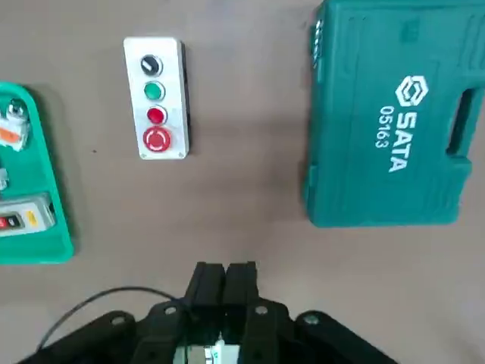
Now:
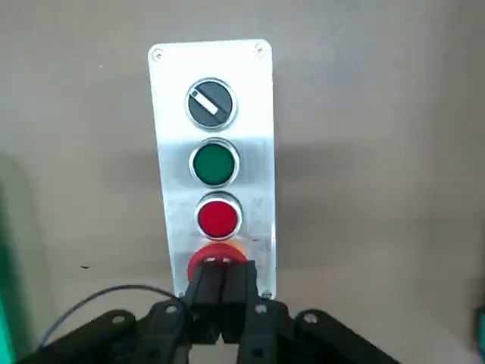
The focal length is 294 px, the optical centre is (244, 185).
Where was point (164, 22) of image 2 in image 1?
[131, 19]
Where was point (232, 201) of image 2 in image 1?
[161, 109]
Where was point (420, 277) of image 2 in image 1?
[271, 160]
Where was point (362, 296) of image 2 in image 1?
[242, 170]
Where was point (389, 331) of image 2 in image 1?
[258, 190]
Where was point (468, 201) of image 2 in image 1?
[293, 119]
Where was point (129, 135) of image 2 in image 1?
[116, 78]
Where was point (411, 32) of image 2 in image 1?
[257, 29]
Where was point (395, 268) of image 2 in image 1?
[258, 154]
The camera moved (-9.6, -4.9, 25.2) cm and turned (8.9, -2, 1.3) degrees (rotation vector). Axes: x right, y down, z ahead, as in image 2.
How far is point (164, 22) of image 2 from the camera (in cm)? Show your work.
Same point in image 1: (131, 19)
Lens distortion: small
With the camera's turn undone = (131, 19) rotated by (-8.9, 2, -1.3) degrees = (147, 79)
Parallax in y = 79 - 22 = 57 px
Pixels from centre = 79 - 185 = -106 px
Depth = (focal length × move down - pixels from centre × move ahead) / parallax = (294 × (-4.9) - (-106) × 25.2) / 57 = (-1440.6 - (-2671.2)) / 57 = 1230.6 / 57 = 21.6 cm
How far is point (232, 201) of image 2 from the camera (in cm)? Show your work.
Same point in image 1: (161, 109)
Lens distortion: small
With the camera's turn undone = (161, 109) rotated by (-8.9, 2, -1.3) degrees = (173, 158)
Parallax in x = 173 - 232 = -59 px
Pixels from centre = 173 - 244 = -71 px
Depth = (focal length × move right - pixels from centre × move ahead) / parallax = (294 × (-9.6) - (-71) × 25.2) / (-59) = (-2822.4 - (-1789.2)) / (-59) = -1033.2 / (-59) = 17.5 cm
